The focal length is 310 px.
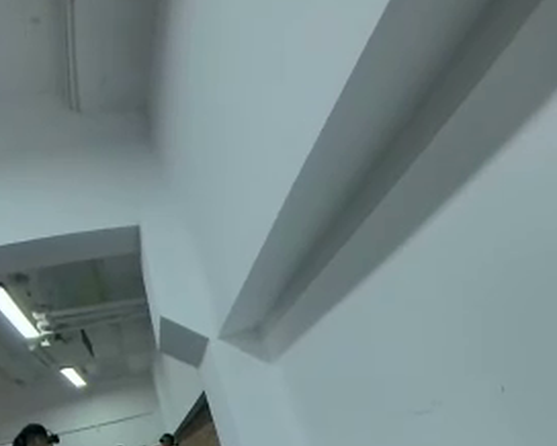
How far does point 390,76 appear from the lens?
0.45 m

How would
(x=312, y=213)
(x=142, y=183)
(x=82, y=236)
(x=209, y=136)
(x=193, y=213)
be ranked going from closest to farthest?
(x=312, y=213) → (x=209, y=136) → (x=193, y=213) → (x=82, y=236) → (x=142, y=183)

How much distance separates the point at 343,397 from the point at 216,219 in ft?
2.06

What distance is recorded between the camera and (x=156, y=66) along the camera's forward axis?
165.5 cm

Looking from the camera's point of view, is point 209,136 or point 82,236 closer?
point 209,136

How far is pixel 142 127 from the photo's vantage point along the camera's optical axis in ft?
6.25

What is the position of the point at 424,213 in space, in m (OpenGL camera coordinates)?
(0.244, 0.023, -0.516)

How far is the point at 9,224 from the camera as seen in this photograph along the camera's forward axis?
1180 mm

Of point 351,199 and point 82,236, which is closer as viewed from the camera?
point 351,199

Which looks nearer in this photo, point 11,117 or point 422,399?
point 422,399

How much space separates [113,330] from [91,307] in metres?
1.37

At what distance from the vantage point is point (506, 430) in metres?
0.34

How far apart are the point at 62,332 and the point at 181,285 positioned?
9.917 feet

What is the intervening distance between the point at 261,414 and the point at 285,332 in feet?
1.01

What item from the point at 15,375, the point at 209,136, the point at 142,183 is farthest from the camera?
the point at 15,375

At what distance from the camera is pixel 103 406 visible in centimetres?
500.7

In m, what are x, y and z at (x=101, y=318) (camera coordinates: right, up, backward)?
(-2.057, -1.015, -3.119)

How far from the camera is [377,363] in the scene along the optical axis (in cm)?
59.4

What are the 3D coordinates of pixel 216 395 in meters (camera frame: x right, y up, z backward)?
(-0.240, -0.669, -1.062)

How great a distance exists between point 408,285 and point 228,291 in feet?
1.75

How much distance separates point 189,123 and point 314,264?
720 mm

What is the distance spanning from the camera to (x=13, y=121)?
162.6cm

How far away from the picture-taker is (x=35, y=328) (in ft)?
9.06
